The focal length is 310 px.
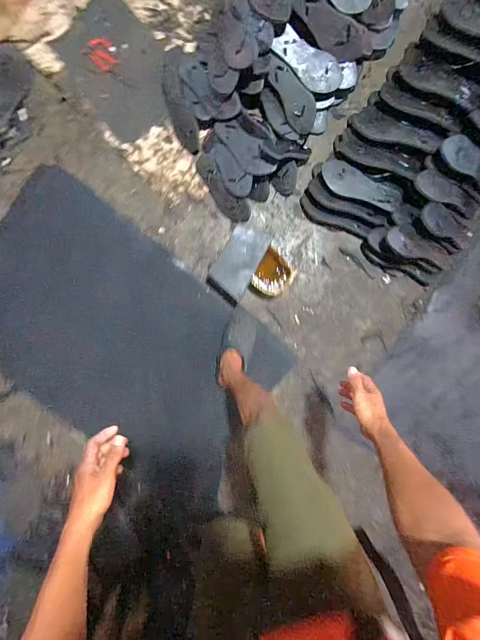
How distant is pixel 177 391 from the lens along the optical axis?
1.170 m

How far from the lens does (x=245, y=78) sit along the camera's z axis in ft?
2.821

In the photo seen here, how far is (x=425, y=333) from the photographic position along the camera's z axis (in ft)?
3.396

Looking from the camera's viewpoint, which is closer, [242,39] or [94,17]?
[242,39]

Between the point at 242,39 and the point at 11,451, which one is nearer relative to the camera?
the point at 242,39

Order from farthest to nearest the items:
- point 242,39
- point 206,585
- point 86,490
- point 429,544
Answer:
point 206,585, point 242,39, point 86,490, point 429,544

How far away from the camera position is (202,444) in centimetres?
112.5

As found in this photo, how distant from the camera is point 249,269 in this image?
0.935 m

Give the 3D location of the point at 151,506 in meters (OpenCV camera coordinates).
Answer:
(-0.311, 0.661, 1.100)

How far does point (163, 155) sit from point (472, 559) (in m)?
1.129

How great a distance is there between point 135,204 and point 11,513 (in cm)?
119.3

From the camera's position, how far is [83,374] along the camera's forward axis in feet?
3.883

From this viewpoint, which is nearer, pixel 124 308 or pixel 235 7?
pixel 235 7

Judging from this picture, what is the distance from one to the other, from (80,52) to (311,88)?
28.86 inches

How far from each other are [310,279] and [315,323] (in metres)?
0.150

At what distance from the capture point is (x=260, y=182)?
3.220 ft

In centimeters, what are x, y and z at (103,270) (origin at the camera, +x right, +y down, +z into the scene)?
(-49.1, -17.8, 111.5)

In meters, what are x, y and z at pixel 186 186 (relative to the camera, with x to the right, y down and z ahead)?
(-0.172, -0.434, 1.011)

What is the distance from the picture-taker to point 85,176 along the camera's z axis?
1.020 metres

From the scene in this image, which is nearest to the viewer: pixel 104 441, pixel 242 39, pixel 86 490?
pixel 86 490

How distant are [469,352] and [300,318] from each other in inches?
22.07

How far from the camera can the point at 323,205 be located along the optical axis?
978 mm

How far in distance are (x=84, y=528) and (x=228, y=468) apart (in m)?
0.724
